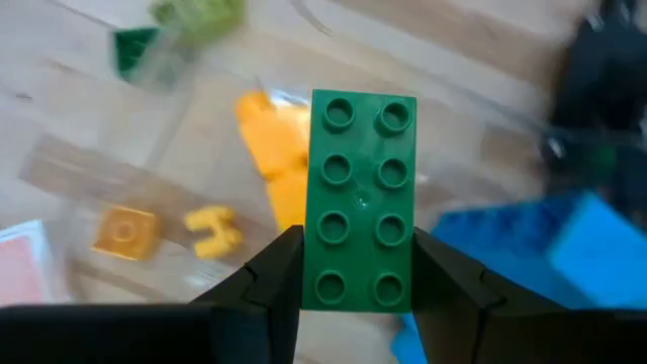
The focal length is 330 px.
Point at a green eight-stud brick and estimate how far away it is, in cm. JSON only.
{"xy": [361, 200], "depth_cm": 9.6}
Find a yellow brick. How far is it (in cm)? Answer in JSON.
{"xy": [275, 151], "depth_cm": 21.1}
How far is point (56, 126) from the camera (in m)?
0.241
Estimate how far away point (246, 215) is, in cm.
24.1
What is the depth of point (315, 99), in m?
0.097
